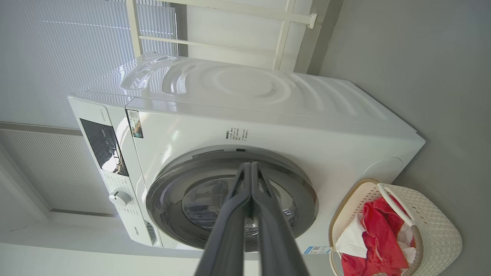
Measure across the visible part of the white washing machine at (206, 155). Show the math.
Actual span ≈ 78.9 cm
Edges: (86, 141), (393, 179)
Span in the image = sqrt((393 - 86)^2 + (179 - 141)^2) = 309 px
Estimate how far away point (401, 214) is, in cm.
35.3
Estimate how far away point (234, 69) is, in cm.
65.3
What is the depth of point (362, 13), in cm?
70.4
